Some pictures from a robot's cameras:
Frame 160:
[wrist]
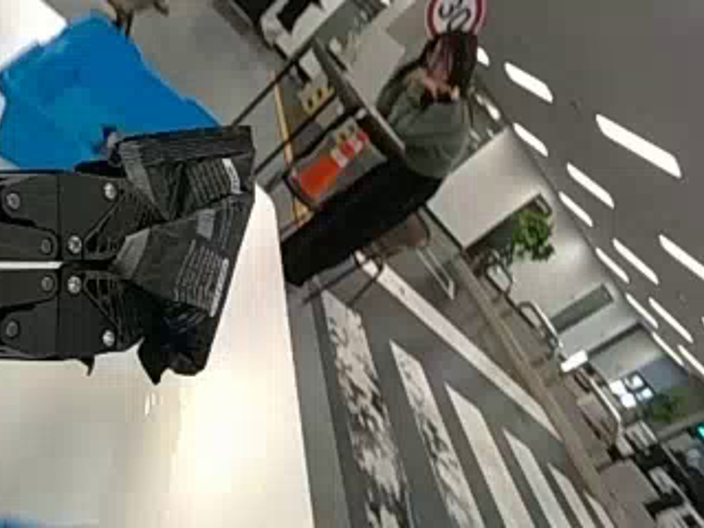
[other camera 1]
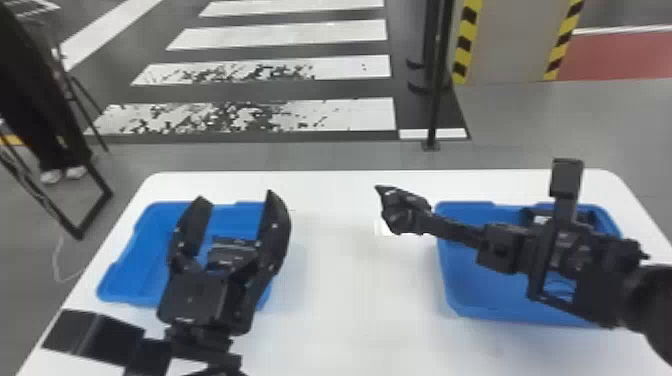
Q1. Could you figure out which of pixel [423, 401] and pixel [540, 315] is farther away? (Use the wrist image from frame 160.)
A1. Pixel [540, 315].

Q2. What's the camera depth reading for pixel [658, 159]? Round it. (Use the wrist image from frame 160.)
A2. ~4.6 metres.

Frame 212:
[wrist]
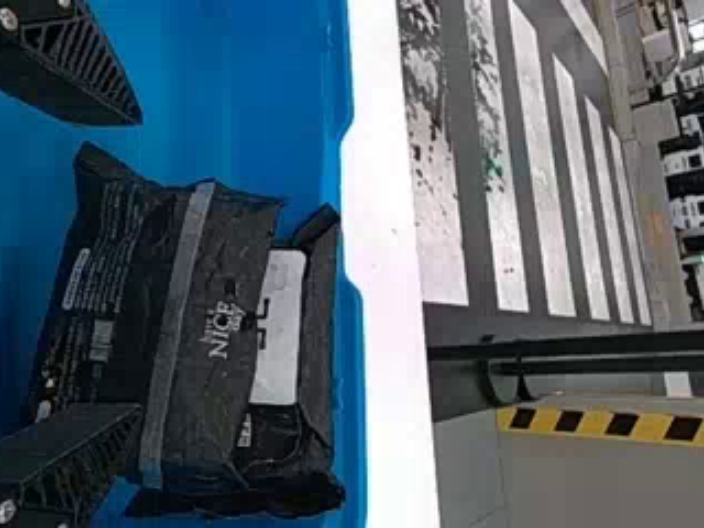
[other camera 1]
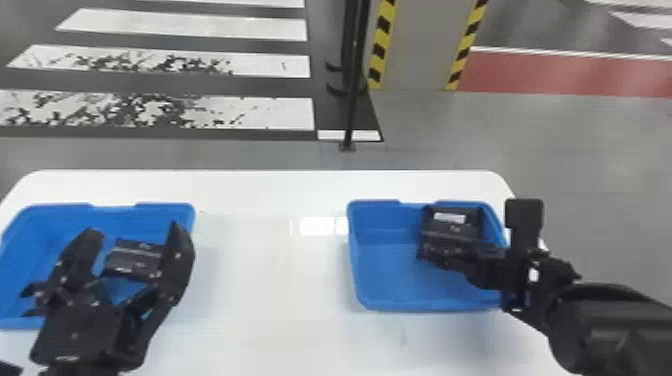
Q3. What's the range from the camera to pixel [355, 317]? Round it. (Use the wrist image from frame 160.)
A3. ~3.2 metres.

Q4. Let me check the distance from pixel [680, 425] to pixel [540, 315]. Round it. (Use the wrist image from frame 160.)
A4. ~2.1 metres.

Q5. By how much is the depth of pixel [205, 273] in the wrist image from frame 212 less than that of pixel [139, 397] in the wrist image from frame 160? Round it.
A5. 0.2 metres.

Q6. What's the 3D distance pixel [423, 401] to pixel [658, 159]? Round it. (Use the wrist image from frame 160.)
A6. ~3.3 metres.

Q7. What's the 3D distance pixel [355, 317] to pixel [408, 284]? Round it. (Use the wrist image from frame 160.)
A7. ~1.8 metres.

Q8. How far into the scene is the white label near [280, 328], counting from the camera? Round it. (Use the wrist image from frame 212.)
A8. ~0.2 metres.

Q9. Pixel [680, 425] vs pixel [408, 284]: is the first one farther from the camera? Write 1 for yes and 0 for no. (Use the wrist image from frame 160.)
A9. 1

